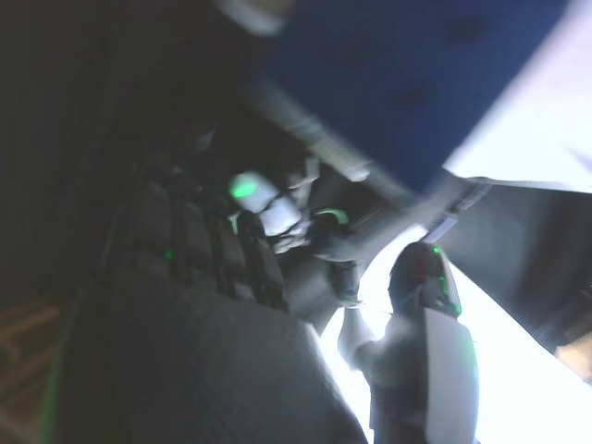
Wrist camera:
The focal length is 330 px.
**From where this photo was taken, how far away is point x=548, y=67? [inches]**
The camera is 5.6in from point x=548, y=67.

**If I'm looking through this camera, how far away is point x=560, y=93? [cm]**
I'd say 15.4cm.

